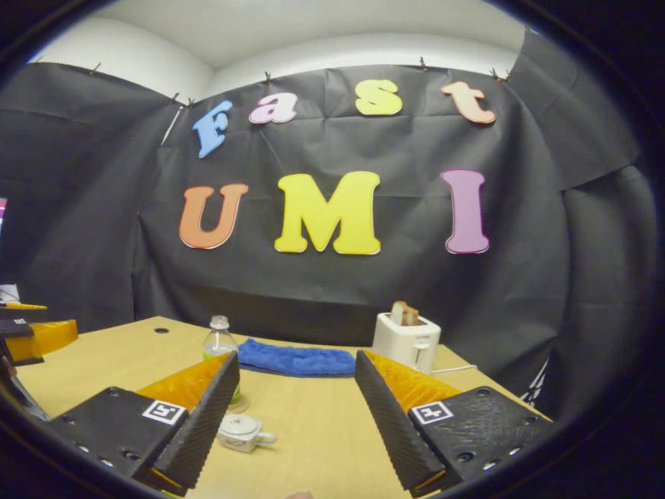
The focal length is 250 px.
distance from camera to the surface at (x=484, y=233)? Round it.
65 centimetres
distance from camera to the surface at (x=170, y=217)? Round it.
92 centimetres
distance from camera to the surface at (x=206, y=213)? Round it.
89 centimetres
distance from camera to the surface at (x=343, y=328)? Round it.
75 centimetres
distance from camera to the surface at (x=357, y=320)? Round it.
74 centimetres
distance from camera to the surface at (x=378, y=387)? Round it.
10 centimetres
